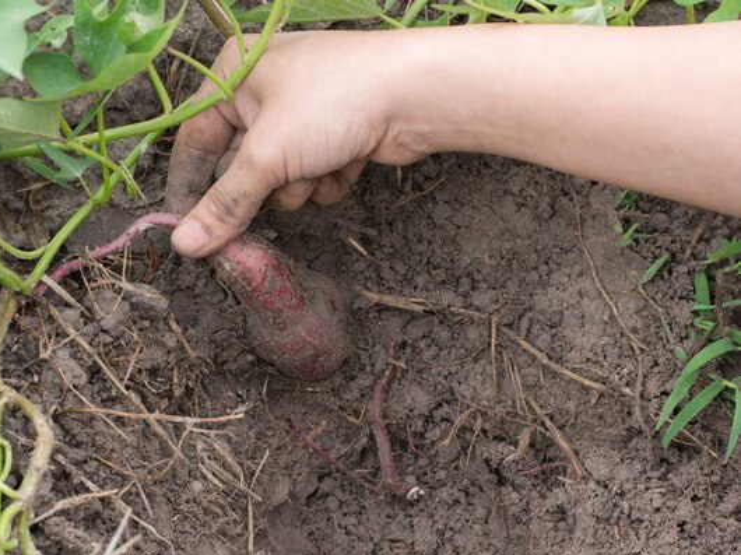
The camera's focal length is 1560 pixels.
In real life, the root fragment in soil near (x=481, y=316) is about 11.9 cm long.
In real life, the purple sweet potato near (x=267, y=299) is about 10.5 cm long.
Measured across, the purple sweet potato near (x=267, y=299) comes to 4.1 cm.
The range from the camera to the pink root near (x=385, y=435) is 69.2 cm.
